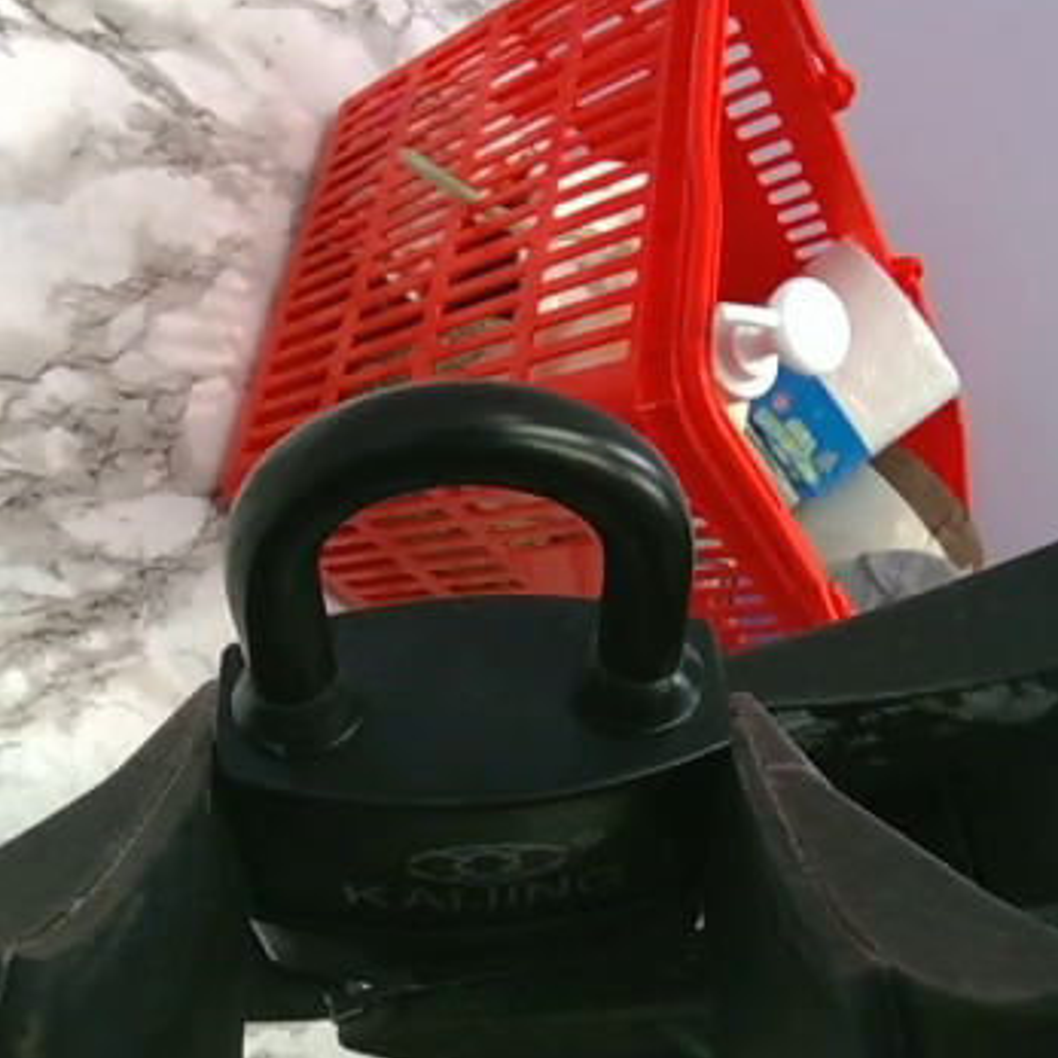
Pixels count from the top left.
Query: Width of the black rectangular lock located at x=461, y=782 greater than 4 cm?
(A) Yes
(B) No
Result: A
Query: Can you estimate how far the black rectangular lock located at x=461, y=782 is from the dark curved shackle located at x=510, y=437?
(A) 3.5 cm
(B) 6.7 cm
Result: A
Query: What's the depth of the dark curved shackle located at x=510, y=437 in this frame?
(A) 10.0 cm
(B) 34.9 cm
(C) 15.2 cm
(D) 23.0 cm
Result: A
